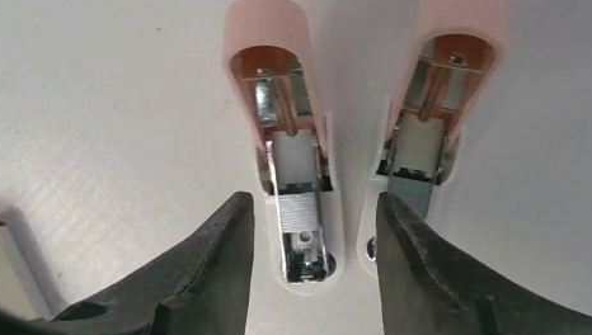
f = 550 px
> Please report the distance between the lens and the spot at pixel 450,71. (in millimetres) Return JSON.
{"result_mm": 136}
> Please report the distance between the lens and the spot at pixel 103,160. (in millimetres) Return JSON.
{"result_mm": 210}
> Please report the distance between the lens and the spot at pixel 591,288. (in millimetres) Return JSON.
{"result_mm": 196}
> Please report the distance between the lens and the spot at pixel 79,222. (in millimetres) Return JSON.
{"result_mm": 214}
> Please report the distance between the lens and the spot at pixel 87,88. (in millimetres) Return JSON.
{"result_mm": 207}
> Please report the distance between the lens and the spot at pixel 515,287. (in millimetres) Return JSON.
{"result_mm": 84}
